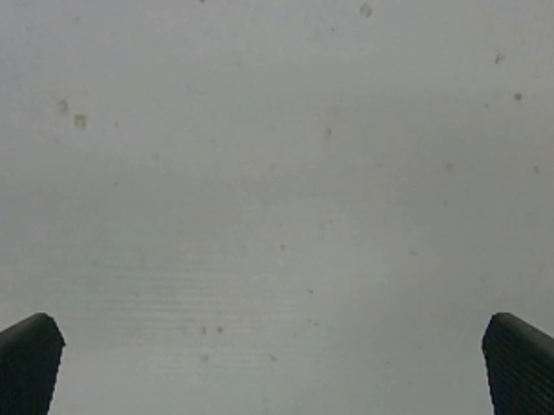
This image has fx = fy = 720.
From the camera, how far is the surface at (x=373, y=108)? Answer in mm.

413 millimetres

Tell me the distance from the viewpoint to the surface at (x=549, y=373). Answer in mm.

108 millimetres

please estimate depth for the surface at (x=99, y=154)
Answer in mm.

368 millimetres

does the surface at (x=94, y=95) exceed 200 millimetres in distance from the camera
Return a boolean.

True

